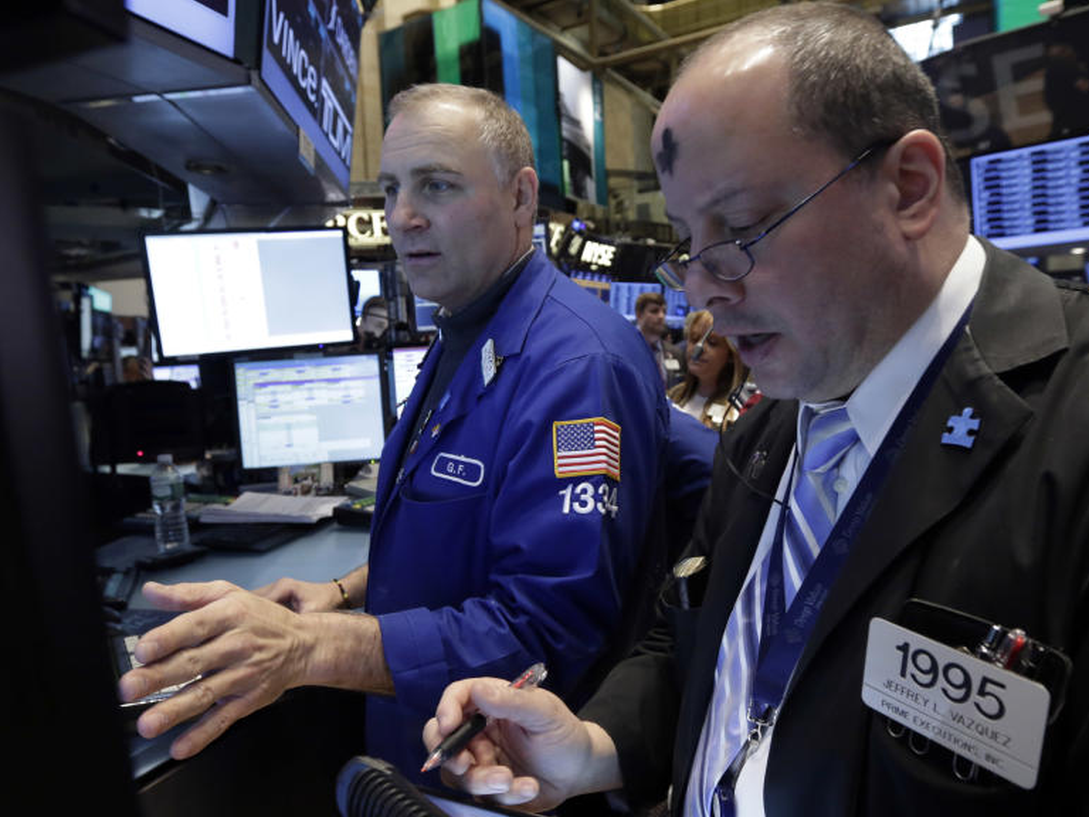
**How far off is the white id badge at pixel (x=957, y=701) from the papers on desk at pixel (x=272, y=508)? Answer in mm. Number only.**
1120

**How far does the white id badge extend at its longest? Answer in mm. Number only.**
107

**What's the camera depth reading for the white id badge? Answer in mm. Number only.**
479

